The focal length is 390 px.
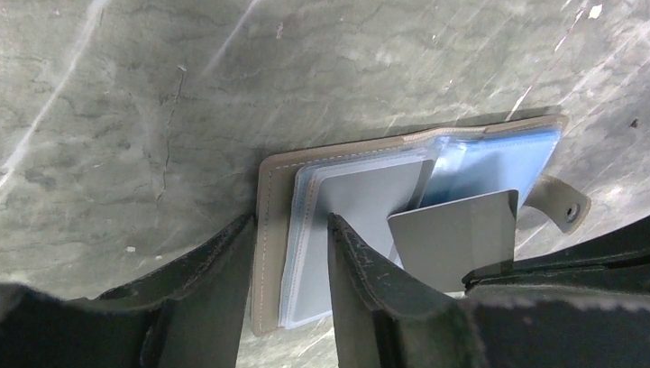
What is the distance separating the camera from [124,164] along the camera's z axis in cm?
11.3

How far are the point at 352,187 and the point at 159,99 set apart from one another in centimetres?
8.0

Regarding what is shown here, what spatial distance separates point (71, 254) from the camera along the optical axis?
0.405 ft

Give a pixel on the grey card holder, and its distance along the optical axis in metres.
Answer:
[271, 217], 0.150 metres

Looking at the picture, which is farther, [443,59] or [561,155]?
[561,155]

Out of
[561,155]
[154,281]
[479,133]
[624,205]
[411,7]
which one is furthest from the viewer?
[624,205]

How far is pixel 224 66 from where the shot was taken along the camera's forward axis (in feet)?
0.359

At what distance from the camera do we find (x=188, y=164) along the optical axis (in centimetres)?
12.3

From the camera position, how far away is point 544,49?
0.168 m

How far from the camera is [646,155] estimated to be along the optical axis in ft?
0.939

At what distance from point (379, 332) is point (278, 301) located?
13.7 cm

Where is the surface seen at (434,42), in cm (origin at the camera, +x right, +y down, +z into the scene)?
(3.9, -5.0, 13.9)

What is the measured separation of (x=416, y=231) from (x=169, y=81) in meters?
0.124

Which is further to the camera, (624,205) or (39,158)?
(624,205)

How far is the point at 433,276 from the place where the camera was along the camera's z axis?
201mm

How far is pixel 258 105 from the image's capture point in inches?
4.81

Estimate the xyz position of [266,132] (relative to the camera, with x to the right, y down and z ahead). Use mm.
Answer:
(-20, -17, 129)

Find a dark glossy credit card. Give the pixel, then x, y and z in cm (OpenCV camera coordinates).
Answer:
(454, 236), at (6.1, 2.5, 18.7)

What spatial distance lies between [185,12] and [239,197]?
2.62 inches
